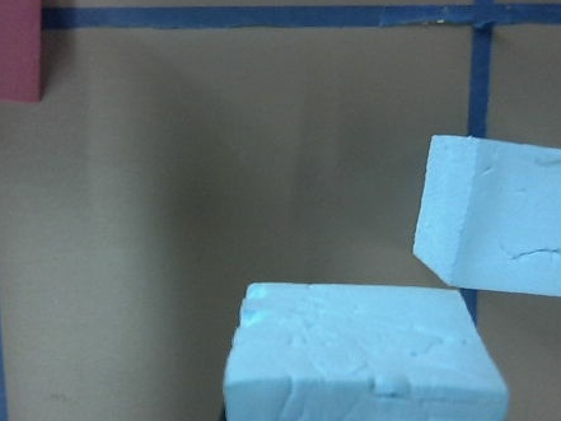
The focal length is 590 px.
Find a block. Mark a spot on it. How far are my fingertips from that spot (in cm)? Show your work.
Where the fingertips would meet: pixel (353, 420), depth: about 16.0 cm
Block: pixel (368, 391), depth: about 11.9 cm
Forward = object depth - fingertip depth = 11.9 - 16.0 = -4.1 cm
Right of the fingertips: about 0.0 cm
Down from the fingertips: about -2.1 cm
Distance = sqrt(forward^2 + right^2 + down^2) = sqrt((-4.1)^2 + 0.0^2 + (-2.1)^2) = 4.6 cm
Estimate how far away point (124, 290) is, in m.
0.292
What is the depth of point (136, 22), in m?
0.275
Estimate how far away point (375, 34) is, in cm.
28.2
